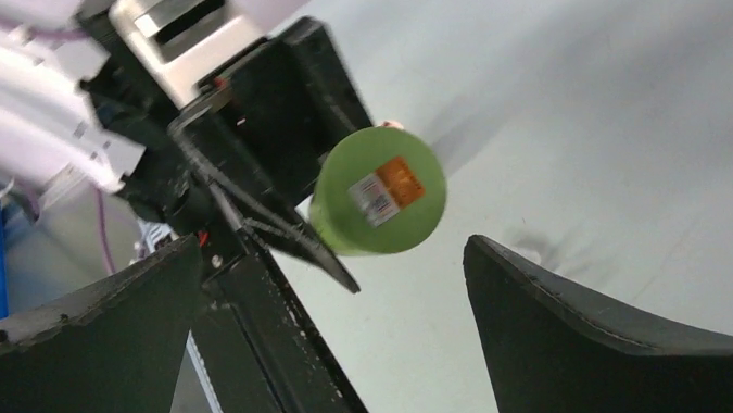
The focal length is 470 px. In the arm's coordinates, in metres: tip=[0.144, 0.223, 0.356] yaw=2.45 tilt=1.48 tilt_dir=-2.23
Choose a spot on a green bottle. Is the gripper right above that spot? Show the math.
Green bottle: at (376, 209)
Going straight down, the gripper lands at: (469, 408)
Offset right in the image ≈ 0.011 m (as if seen from straight overhead; perspective puts the point's pixel left of the landing spot)
Offset up in the image ≈ 0.022 m
Image right, in the arm's axes = (cos(yaw), sin(yaw)) = (cos(2.45), sin(2.45)) = (-0.770, 0.638)
Image up, in the arm's axes = (-sin(yaw), cos(yaw)) = (-0.638, -0.770)
Move = offset right · image right + offset up · image up = 0.011 · (-0.770, 0.638) + 0.022 · (-0.638, -0.770) = (-0.023, -0.010) m
Target = tip + move = (0.144, 0.223) + (-0.023, -0.010) = (0.121, 0.213) m
Length of the move = √((-0.023)² + (-0.010)²) = 0.025 m
Lined up (within 0.02 m)? 0.025 ≥ 0.02, so no
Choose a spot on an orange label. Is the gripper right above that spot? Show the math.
Orange label: at (405, 187)
Going straight down, the gripper lands at: (469, 408)
Offset right in the image ≈ 0.021 m (as if seen from straight overhead; perspective puts the point's pixel left of the landing spot)
Offset up in the image ≈ 0.029 m
Image right, in the arm's axes = (cos(yaw), sin(yaw)) = (cos(2.45), sin(2.45)) = (-0.770, 0.638)
Image up, in the arm's axes = (-sin(yaw), cos(yaw)) = (-0.638, -0.770)
Move = offset right · image right + offset up · image up = 0.021 · (-0.770, 0.638) + 0.029 · (-0.638, -0.770) = (-0.035, -0.009) m
Target = tip + move = (0.144, 0.223) + (-0.035, -0.009) = (0.109, 0.214) m
Length of the move = √((-0.035)² + (-0.009)²) = 0.036 m
Lined up (within 0.02 m)? 0.036 ≥ 0.02, so no
